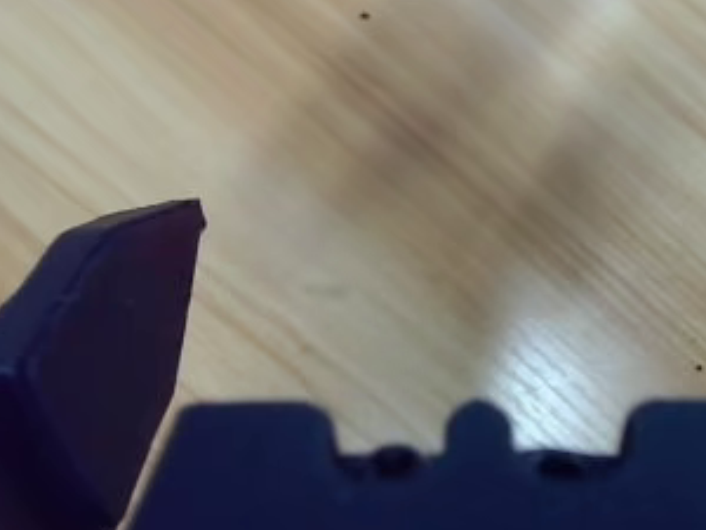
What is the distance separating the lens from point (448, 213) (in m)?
0.229

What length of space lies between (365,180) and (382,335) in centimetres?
5.2

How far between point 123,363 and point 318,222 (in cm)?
14.1

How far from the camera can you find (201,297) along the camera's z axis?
24.2 centimetres

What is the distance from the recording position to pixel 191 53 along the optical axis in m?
0.241

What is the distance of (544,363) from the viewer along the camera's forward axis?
22.5cm

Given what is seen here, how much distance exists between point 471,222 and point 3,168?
155mm

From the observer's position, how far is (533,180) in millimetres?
225

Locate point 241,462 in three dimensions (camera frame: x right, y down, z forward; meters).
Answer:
(-0.008, 0.015, 0.056)

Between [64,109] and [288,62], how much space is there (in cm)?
7.5

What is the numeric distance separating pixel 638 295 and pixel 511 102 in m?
0.077

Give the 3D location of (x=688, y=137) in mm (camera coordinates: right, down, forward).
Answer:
(111, -42, 216)

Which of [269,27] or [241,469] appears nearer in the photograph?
[241,469]

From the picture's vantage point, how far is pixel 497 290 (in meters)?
0.227

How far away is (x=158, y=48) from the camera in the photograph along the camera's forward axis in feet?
0.797

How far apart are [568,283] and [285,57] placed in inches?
4.72

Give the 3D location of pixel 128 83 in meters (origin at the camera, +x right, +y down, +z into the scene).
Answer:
(-0.073, -0.060, 0.244)

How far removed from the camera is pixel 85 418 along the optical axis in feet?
0.289

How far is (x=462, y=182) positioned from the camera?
0.228m

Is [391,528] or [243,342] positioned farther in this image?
[243,342]
